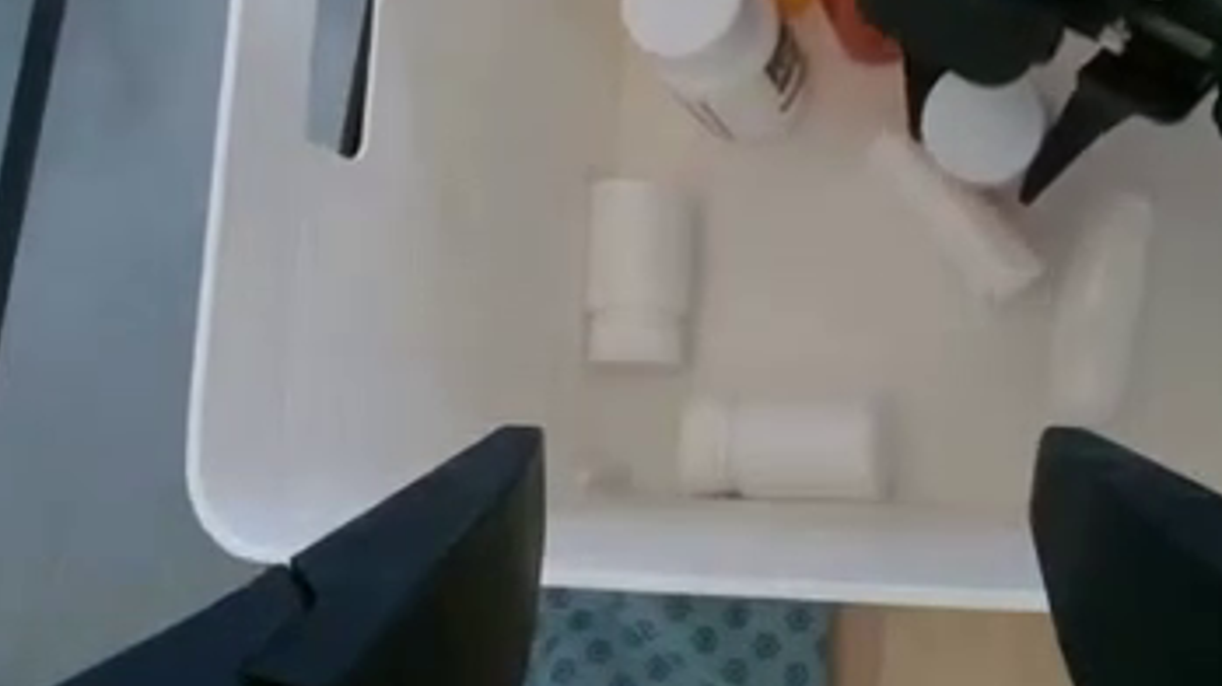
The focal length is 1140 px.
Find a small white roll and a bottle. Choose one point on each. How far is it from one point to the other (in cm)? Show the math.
Small white roll: pixel (1104, 274), depth ≈ 39.8 cm
Bottle: pixel (709, 29), depth ≈ 37.8 cm
Gap across the image ≈ 16.2 cm
Depth gap = 39.8 - 37.8 = 2.0 cm
Straight-line distance = √(gap across the image² + depth gap²) = √(16.2² + 2.0²) = 16.3 cm
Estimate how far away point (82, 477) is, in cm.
151.9
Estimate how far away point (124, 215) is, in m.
1.589
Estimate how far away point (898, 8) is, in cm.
27.9
